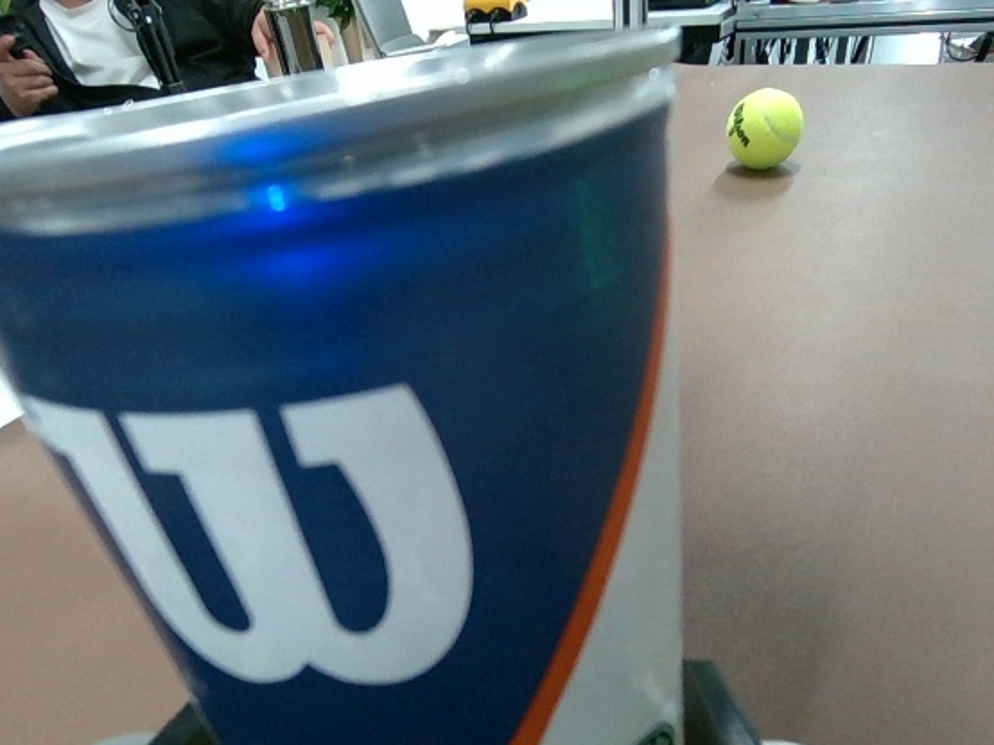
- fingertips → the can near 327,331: 4.9 inches
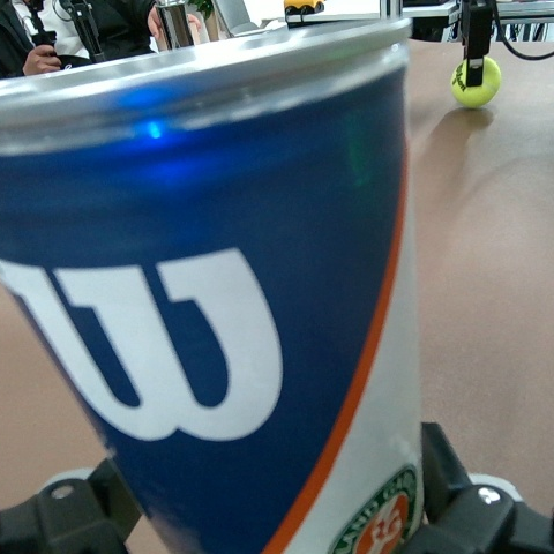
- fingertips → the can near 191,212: 4.8 inches
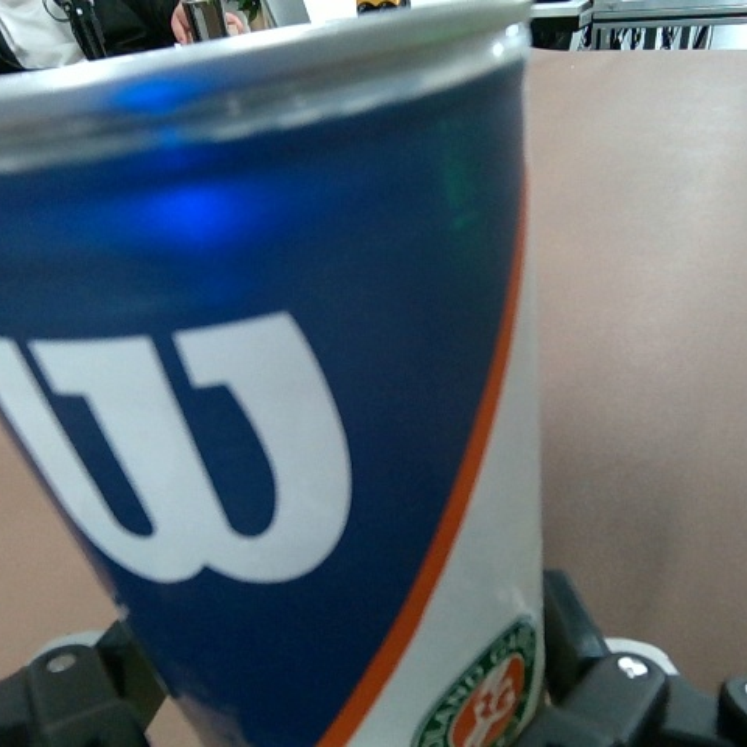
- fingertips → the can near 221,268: 4.8 inches
